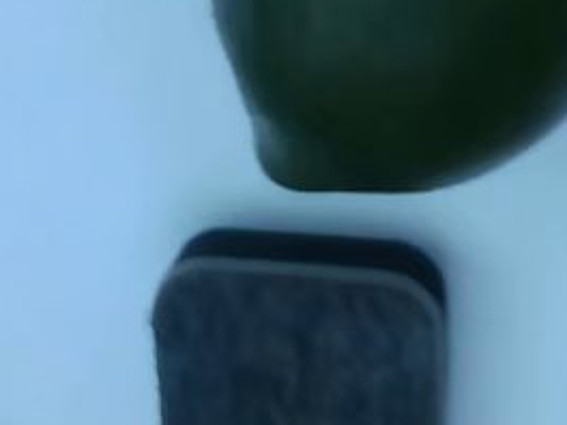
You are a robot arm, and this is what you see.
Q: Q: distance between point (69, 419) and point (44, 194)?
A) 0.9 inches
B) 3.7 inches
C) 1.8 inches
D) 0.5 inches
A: C
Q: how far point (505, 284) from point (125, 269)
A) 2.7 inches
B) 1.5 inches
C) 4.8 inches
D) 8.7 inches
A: A
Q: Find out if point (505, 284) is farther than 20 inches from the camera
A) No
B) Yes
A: A
